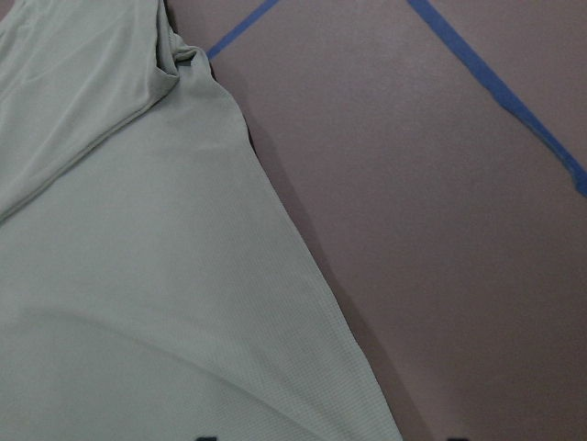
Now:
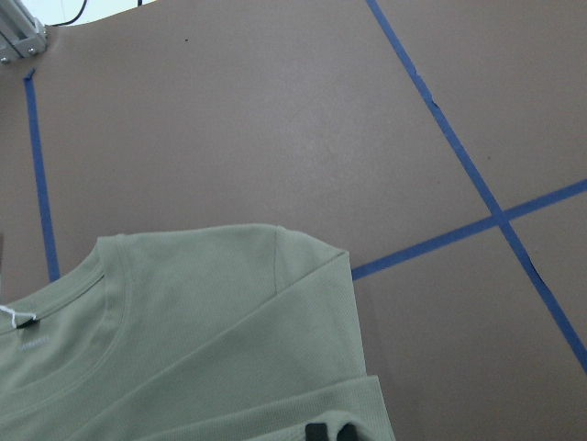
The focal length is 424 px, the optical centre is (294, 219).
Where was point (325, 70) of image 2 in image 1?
out of view
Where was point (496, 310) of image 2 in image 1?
[349, 25]
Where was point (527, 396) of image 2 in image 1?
[382, 95]
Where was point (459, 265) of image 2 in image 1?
out of view
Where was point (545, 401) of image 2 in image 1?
[400, 94]
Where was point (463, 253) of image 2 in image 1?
out of view
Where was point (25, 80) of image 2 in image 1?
out of view
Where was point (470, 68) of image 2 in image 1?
out of view
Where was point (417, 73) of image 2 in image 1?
out of view
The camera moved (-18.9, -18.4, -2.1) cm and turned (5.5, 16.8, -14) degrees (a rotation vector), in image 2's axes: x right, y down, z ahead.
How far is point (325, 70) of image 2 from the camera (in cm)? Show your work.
In image 1: out of view, so can't triangulate
Depth: about 45.6 cm
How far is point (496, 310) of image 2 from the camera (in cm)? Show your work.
In image 1: (349, 25)
Lens distortion: small
Without the rotation = (349, 25) rotated by (-5.5, -16.8, 14) degrees = (264, 77)
Disparity in y = 77 - 310 = -233 px
Pixels from centre = 77 - 219 = -142 px
Depth = (focal length * move down - pixels from centre * move ahead) / disparity = (424 * (-18.4) - (-142) * (-2.1)) / (-233) = (-7801.6 - 298.2) / (-233) = -8099.8 / (-233) = 34.8 cm
